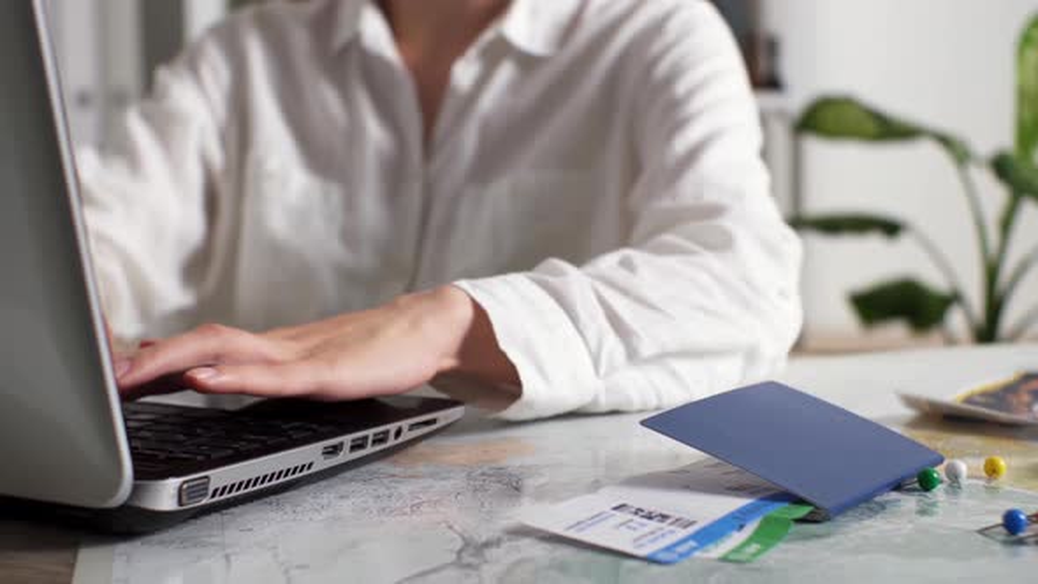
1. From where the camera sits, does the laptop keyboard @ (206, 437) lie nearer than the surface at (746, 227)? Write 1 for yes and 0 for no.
1
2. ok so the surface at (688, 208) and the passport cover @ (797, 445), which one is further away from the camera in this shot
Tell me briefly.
Farther: the surface at (688, 208)
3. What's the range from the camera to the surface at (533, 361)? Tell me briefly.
Approximately 92.9 cm.
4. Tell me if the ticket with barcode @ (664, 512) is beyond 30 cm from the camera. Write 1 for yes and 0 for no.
1
